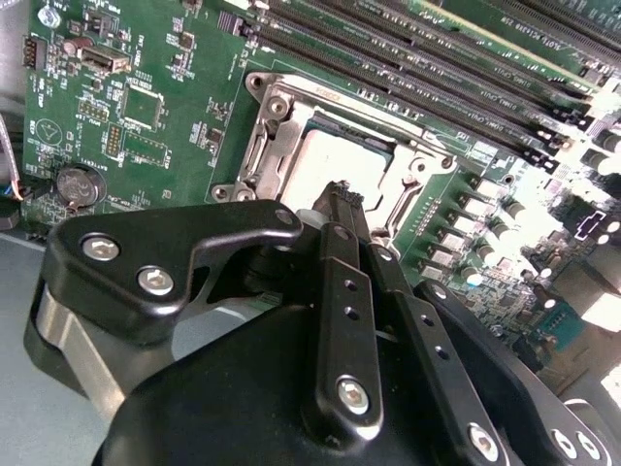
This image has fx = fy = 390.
From the camera, how far is the cpu cover seen at column 393, row 170?
(A) 0.176 m (B) 1.530 m (C) 0.362 m (D) 0.744 m
(A)
I'm trying to tell which is farther from the camera, pixel column 618, row 220 or pixel column 208, row 380.
(A) pixel column 618, row 220 (B) pixel column 208, row 380
(A)
Guess how far pixel column 241, row 240 is from the lens.
(A) 0.098 m (B) 0.056 m
(A)
So is pixel column 324, row 247 further from the camera than 0.3 m, would you say?
(A) Yes (B) No
(B)
